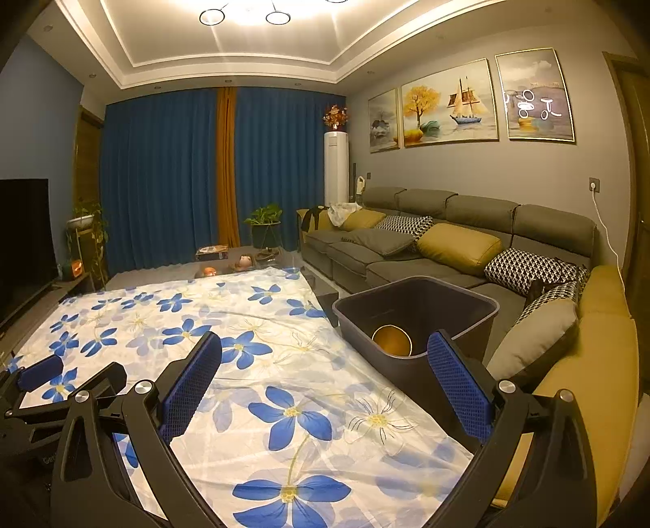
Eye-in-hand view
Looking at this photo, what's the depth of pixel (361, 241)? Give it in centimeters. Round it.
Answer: Approximately 212 centimeters.
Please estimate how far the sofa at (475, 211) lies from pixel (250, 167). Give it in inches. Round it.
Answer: Approximately 109 inches.
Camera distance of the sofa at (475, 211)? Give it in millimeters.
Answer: 1637 millimeters.
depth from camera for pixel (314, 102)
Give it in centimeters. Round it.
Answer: I'd say 319 centimeters.
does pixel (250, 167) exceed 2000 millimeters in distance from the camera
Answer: Yes.
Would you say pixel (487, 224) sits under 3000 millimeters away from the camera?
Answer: Yes.
